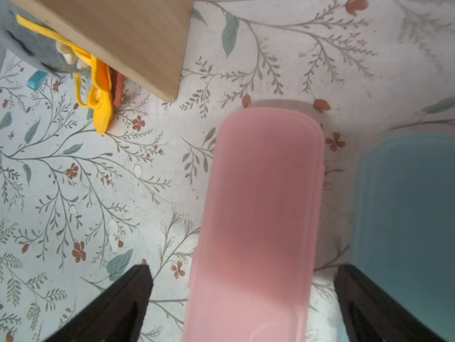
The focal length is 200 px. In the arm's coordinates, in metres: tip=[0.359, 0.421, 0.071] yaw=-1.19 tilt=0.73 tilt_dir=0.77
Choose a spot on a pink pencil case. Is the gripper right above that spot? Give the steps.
Pink pencil case: at (254, 253)
Where the gripper would land: (266, 254)
Offset right in the image ≈ -0.009 m
Offset up in the image ≈ 0.000 m
Image right, in the arm's axes = (cos(yaw), sin(yaw)) = (cos(-1.19), sin(-1.19)) = (0.372, -0.928)
Image up, in the arm's axes = (-sin(yaw), cos(yaw)) = (0.928, 0.372)
Move = offset right × image right + offset up × image up = -0.009 × (0.372, -0.928) + 0.000 × (0.928, 0.372) = (-0.003, 0.008) m
Goal = tip + move = (0.359, 0.421) + (-0.003, 0.008) = (0.356, 0.429) m
Length of the move = √((-0.003)² + 0.008²) = 0.009 m
Lined up (within 0.02 m)? 0.009 < 0.02, so yes
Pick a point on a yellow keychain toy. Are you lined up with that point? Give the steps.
Yellow keychain toy: at (99, 100)
Where the gripper would land: (266, 254)
Offset right in the image ≈ -0.164 m
Offset up in the image ≈ 0.125 m
Image right, in the arm's axes = (cos(yaw), sin(yaw)) = (cos(-1.19), sin(-1.19)) = (0.372, -0.928)
Image up, in the arm's axes = (-sin(yaw), cos(yaw)) = (0.928, 0.372)
Move = offset right × image right + offset up × image up = -0.164 × (0.372, -0.928) + 0.125 × (0.928, 0.372) = (0.055, 0.199) m
Goal = tip + move = (0.359, 0.421) + (0.055, 0.199) = (0.414, 0.620) m
Length of the move = √(0.055² + 0.199²) = 0.206 m
Lined up (within 0.02 m)? 0.206 ≥ 0.02, so no
